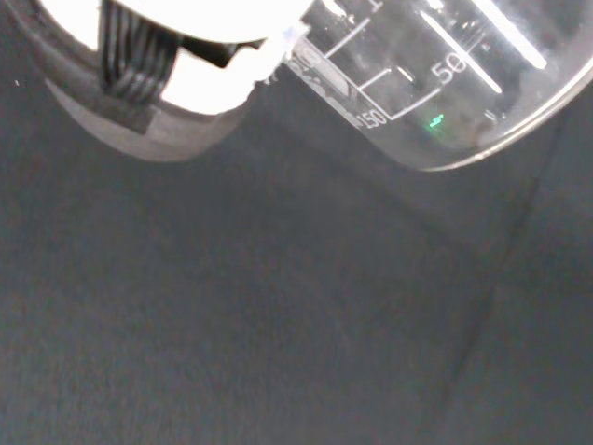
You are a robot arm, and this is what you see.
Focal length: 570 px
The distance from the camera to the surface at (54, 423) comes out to 244 mm.
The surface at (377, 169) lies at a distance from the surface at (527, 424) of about 178 mm.
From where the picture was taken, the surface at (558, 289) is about 347 mm away.
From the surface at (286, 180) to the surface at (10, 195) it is 122 mm.
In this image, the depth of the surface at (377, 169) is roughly 301 mm.
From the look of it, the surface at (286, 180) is 282 mm from the camera.
